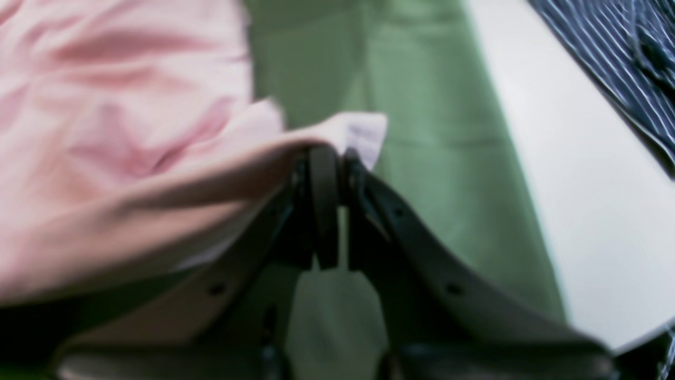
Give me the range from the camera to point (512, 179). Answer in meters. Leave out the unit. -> 0.330
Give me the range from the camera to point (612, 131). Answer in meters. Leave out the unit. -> 0.391
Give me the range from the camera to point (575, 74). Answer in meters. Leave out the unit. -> 0.409
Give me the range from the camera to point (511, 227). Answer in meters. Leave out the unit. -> 0.310
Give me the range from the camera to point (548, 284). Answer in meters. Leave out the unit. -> 0.290
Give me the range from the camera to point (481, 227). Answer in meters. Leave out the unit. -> 0.309
